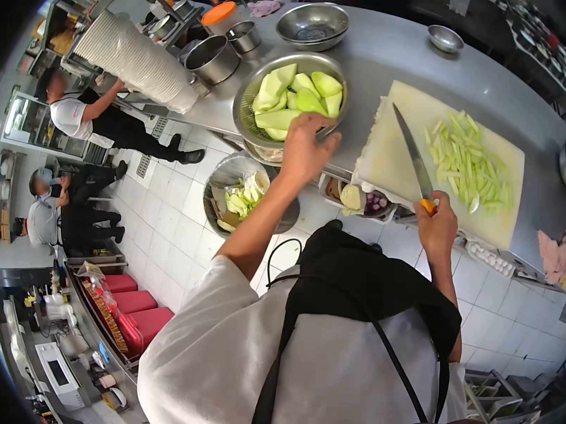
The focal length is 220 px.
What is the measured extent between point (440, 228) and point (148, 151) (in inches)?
72.52

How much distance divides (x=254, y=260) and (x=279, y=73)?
467 mm

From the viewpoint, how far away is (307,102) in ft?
1.58

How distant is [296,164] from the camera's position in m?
0.33

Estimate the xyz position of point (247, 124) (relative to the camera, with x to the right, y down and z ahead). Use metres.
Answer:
(-0.093, -0.221, 0.516)

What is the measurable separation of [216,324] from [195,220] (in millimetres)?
1658

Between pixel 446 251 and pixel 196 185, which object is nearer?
pixel 446 251

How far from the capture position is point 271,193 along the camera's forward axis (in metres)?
0.34

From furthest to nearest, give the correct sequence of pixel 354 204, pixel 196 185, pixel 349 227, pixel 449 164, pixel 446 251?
pixel 196 185, pixel 349 227, pixel 354 204, pixel 449 164, pixel 446 251

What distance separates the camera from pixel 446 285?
27.5cm

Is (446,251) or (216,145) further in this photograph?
(216,145)

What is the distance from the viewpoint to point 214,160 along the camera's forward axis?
1745 mm

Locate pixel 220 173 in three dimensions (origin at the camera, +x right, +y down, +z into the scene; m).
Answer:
(-0.307, -0.188, 1.015)

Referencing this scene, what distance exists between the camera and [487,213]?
0.35 meters

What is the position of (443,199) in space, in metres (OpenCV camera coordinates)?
(0.298, -0.024, 0.324)

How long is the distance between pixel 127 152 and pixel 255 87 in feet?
8.33

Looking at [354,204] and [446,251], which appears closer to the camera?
[446,251]

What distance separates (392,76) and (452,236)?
455 millimetres

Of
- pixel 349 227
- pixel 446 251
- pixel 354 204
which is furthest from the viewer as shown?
pixel 349 227

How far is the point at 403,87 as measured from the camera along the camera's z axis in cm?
43.5

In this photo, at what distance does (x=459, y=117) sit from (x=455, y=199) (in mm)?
231

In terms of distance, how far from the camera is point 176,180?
1778mm

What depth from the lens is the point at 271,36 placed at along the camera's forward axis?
62.5 cm
